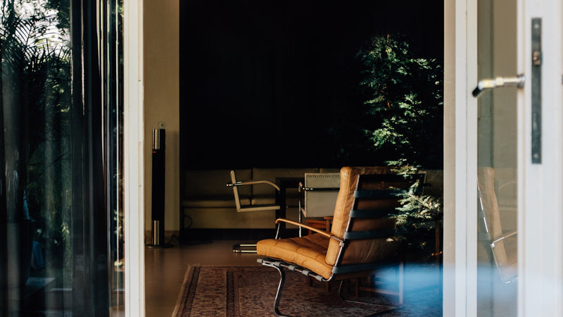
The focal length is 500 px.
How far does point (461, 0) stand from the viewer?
2244 millimetres

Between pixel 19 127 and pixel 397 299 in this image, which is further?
pixel 397 299

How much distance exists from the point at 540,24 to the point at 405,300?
8.79 feet

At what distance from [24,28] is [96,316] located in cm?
118

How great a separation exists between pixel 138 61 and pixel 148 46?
3.97 m

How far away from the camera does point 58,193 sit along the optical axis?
74.7 inches

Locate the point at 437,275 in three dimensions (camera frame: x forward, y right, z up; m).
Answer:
(3.84, 1.20, -0.90)

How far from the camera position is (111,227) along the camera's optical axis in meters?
2.29

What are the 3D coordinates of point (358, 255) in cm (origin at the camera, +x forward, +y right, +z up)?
(316, 49, -61)

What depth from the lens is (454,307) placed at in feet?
7.32

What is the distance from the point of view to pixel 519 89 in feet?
4.83

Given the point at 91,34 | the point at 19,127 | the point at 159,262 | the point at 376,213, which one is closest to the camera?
the point at 19,127

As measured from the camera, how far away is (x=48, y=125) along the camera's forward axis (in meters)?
1.84

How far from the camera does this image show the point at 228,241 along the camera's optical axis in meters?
6.30

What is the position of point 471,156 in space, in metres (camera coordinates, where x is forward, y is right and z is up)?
(2.11, 0.80, 0.01)

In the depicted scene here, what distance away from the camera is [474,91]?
1.81 metres

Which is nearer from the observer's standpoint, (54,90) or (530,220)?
(530,220)

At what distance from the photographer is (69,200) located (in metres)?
1.95

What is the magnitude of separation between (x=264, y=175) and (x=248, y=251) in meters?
1.71

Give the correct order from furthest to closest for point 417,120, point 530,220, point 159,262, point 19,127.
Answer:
point 159,262, point 417,120, point 19,127, point 530,220

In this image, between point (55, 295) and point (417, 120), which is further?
point (417, 120)

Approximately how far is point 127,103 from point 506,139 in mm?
1709

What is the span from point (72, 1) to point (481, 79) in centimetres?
165
